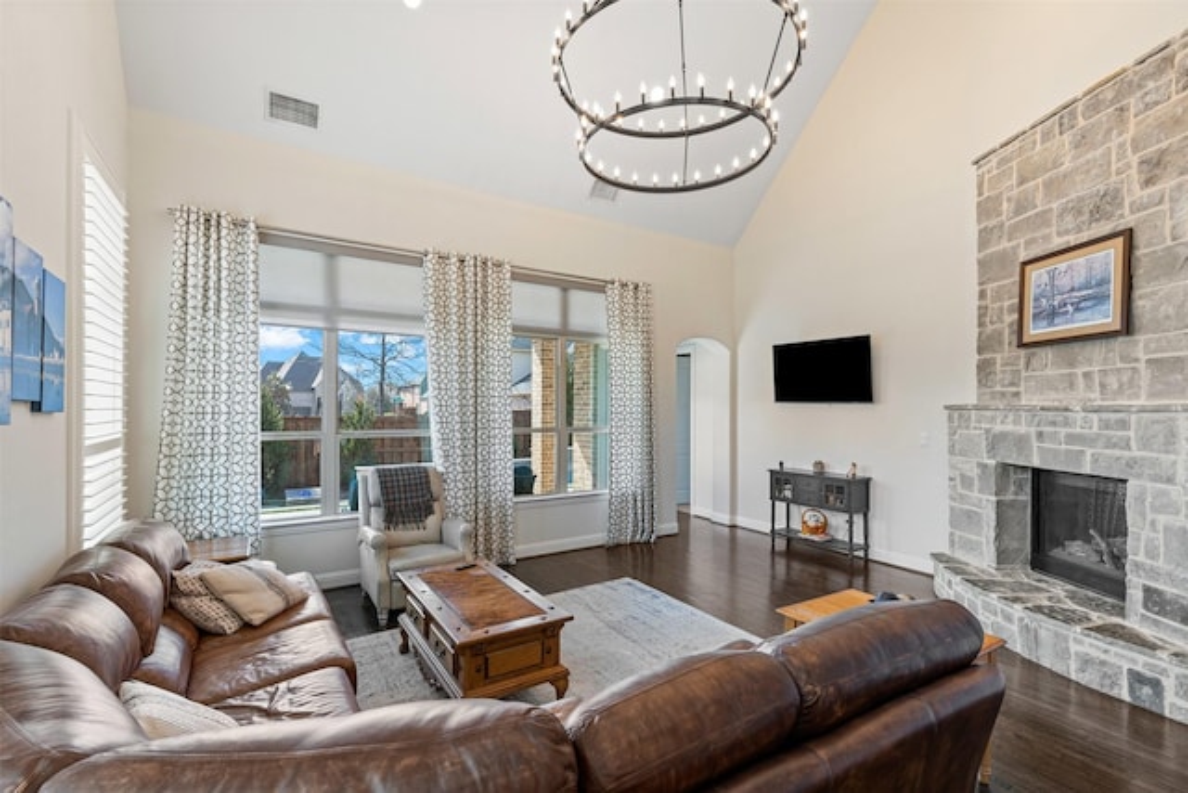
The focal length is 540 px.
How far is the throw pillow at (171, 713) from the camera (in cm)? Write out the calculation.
Edges: (121, 683), (237, 727)
Physical span ≈ 33.6 cm
Span in the image = sqrt((237 - 121)^2 + (727 - 683)^2) = 124 px
Depth = focal length * physical span / span in the image = 540 * 33.6 / 124 = 146.3 cm
